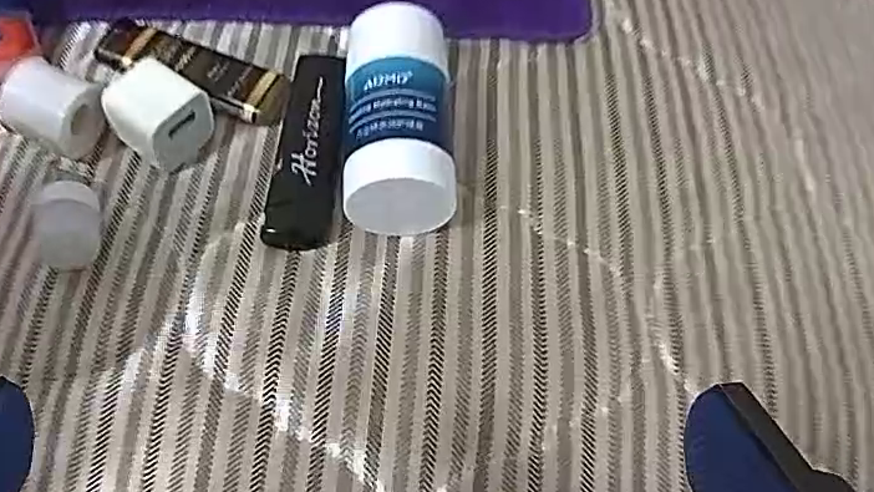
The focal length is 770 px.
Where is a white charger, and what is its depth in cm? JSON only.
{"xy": [155, 106], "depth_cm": 25.5}
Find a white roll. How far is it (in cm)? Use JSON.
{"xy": [44, 100], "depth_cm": 25.5}
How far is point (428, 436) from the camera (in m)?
0.21
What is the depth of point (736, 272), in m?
0.25
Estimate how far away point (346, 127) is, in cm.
25.4
